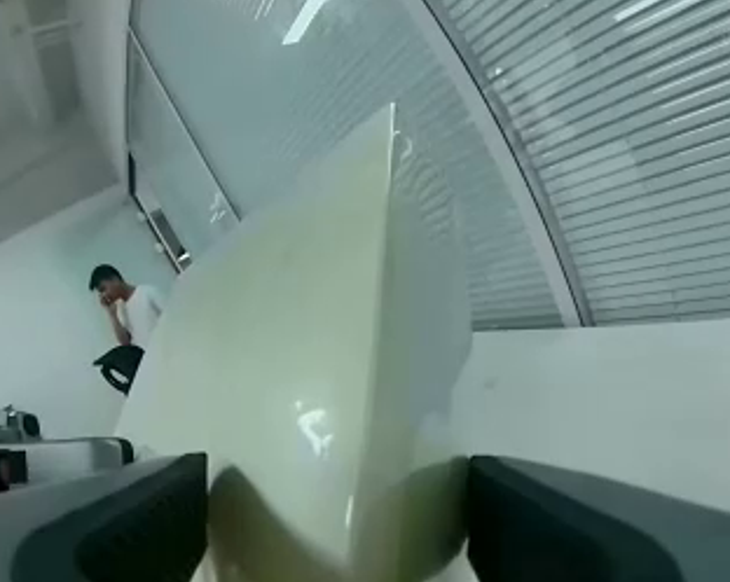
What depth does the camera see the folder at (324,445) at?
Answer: 73 millimeters.
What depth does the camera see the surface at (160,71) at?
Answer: 1147 millimeters.
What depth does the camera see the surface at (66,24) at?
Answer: 1434 millimeters.
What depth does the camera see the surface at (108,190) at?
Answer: 2575 millimeters.
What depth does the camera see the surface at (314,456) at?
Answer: 73 millimeters.
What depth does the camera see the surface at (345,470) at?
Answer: 66 millimeters.
